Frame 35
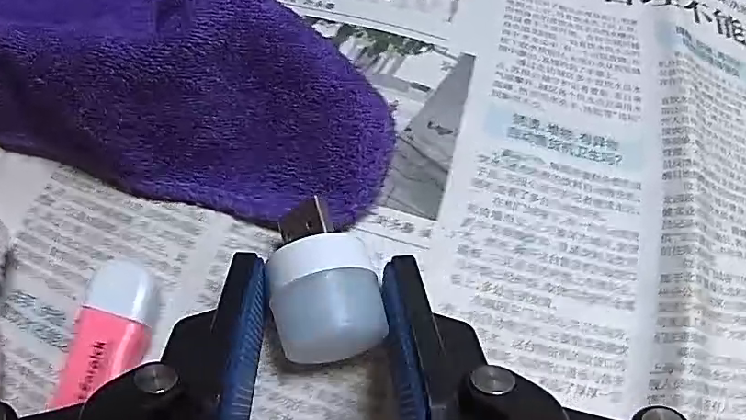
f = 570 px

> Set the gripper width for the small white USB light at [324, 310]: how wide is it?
2.2 centimeters
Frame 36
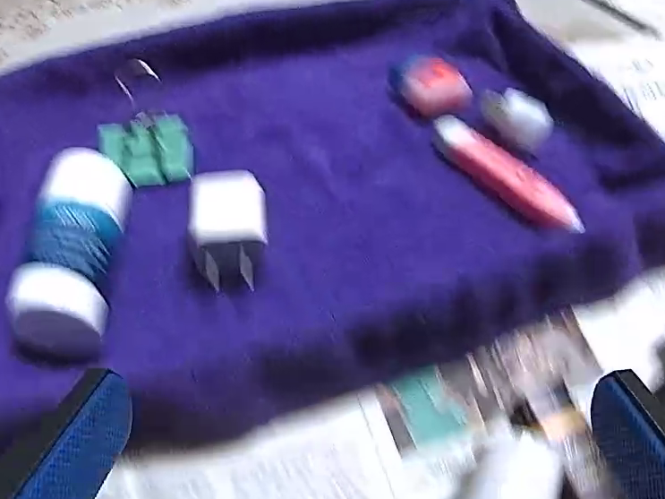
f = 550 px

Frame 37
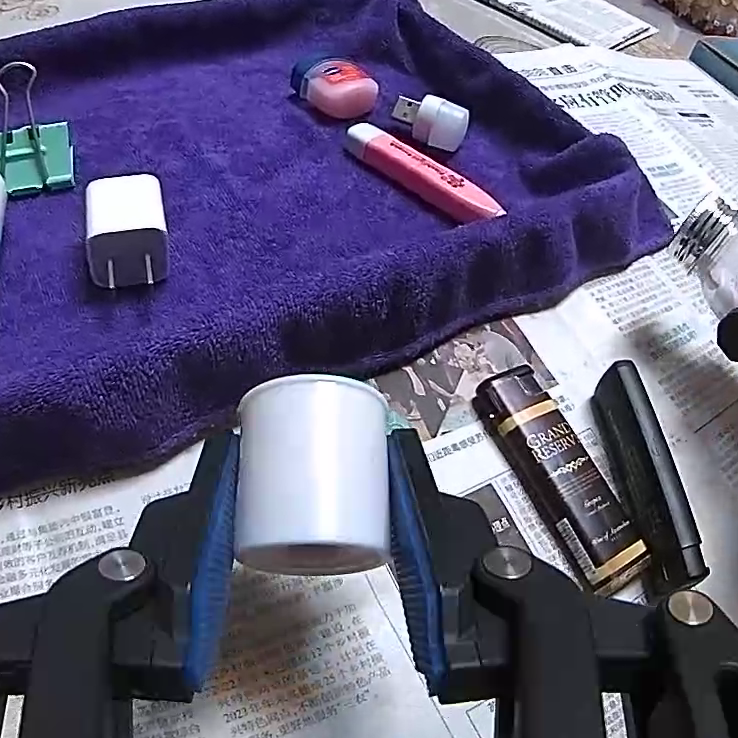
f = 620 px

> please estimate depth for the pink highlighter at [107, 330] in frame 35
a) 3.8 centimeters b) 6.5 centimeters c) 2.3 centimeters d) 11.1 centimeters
d)
